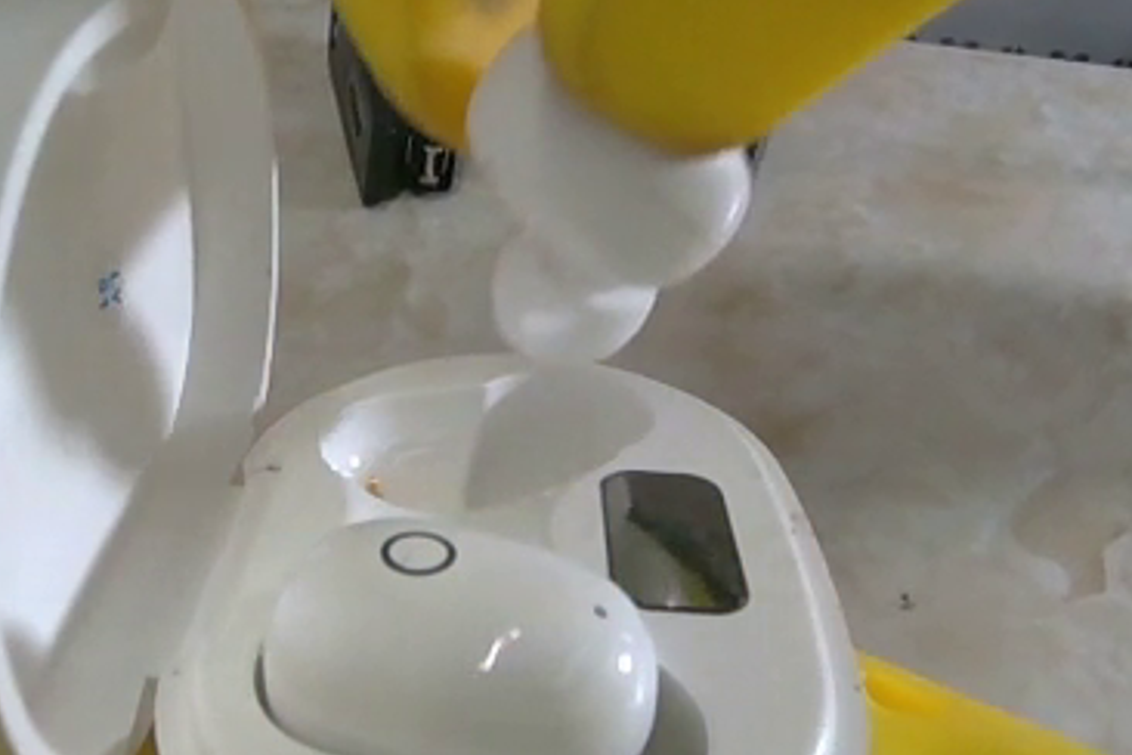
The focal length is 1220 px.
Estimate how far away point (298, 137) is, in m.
0.51
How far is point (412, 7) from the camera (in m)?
0.08
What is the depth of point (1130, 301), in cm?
41.2
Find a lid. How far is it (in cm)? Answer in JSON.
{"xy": [29, 351], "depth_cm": 6.9}
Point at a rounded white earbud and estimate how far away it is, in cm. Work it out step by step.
Pixel: (434, 648)
Edge pixels: (279, 594), (649, 726)
Span in the image = sqrt((649 - 279)**2 + (726 - 594)**2) = 393 px
True span ~ 2.1 cm
Distance from the camera = focal length * true span / span in the image = 1220 * 2.1 / 393 = 6.5 cm
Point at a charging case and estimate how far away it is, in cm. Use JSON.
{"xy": [47, 524], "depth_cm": 7.1}
